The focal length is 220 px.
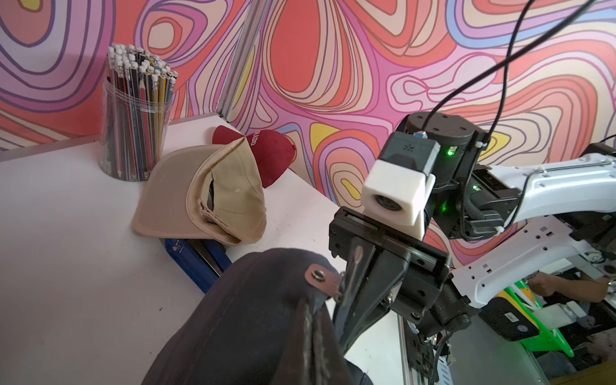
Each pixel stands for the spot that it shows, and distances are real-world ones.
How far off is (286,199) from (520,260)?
487 millimetres

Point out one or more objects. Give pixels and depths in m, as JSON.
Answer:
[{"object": "tan cap", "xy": [213, 196], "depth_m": 0.411}]

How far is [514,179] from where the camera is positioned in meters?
0.267

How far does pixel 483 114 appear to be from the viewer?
570 mm

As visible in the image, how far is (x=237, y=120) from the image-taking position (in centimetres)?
78.1

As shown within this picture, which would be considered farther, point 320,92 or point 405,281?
point 320,92

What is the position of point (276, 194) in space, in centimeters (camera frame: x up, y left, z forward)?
(-1.3, 8.8, 57.8)

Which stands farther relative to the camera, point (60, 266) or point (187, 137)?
point (187, 137)

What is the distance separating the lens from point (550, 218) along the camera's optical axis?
35.8 cm

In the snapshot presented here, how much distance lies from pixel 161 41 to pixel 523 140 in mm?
900

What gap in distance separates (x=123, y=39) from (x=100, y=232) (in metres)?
0.320

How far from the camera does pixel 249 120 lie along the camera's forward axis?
2.522 feet

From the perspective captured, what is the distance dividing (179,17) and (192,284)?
499 mm

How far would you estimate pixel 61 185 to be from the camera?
1.046 feet

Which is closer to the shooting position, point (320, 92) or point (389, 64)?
point (389, 64)

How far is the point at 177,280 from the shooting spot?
1.023ft

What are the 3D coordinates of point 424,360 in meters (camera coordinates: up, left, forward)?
(-0.320, -0.231, 0.430)

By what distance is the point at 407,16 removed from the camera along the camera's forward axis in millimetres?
540
